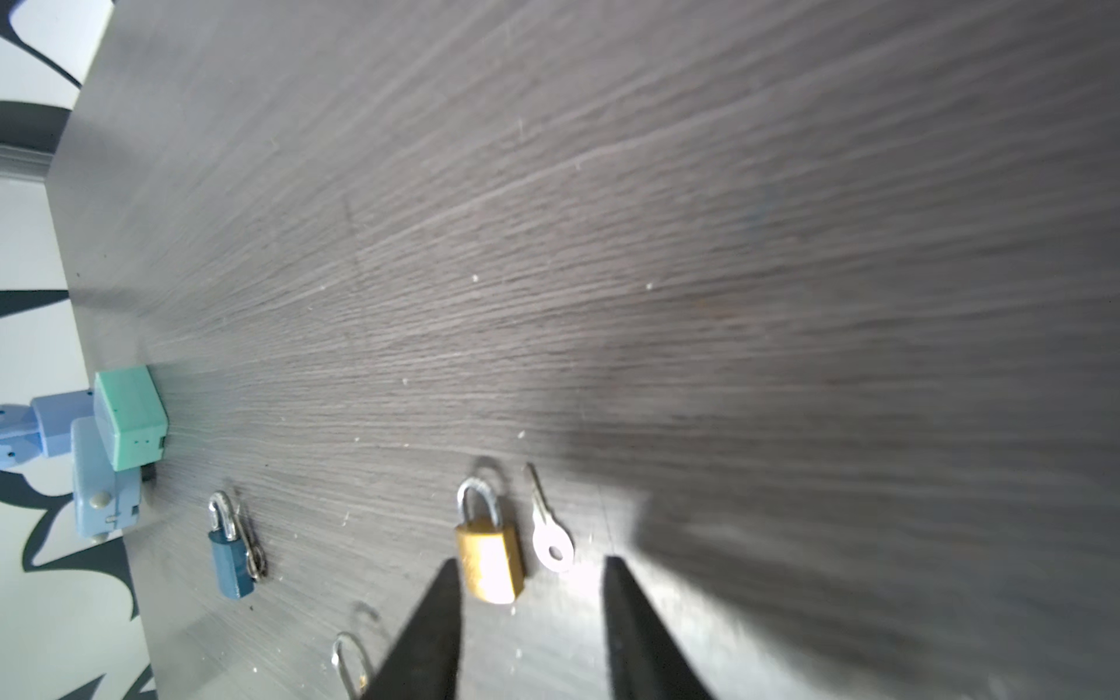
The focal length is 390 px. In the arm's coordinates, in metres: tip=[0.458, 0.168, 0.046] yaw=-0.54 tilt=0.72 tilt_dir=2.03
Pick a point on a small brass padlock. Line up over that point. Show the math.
Small brass padlock: pixel (490, 560)
Where the gripper would land: (577, 535)
Offset right in the image ≈ -0.025 m
Offset up in the image ≈ -0.011 m
Image right, in the arm's axes = (cos(yaw), sin(yaw)) = (cos(-0.54), sin(-0.54)) = (0.858, -0.514)
Image up, in the arm's axes = (-sin(yaw), cos(yaw)) = (0.514, 0.858)
Move = offset right · image right + offset up · image up = -0.025 · (0.858, -0.514) + (-0.011) · (0.514, 0.858) = (-0.027, 0.003) m
Target = tip + move = (0.458, 0.168) + (-0.027, 0.003) = (0.431, 0.171) m
Distance to move = √((-0.027)² + 0.003²) = 0.027 m
Lined up to begin with (within 0.02 m)? 0.027 ≥ 0.02, so no
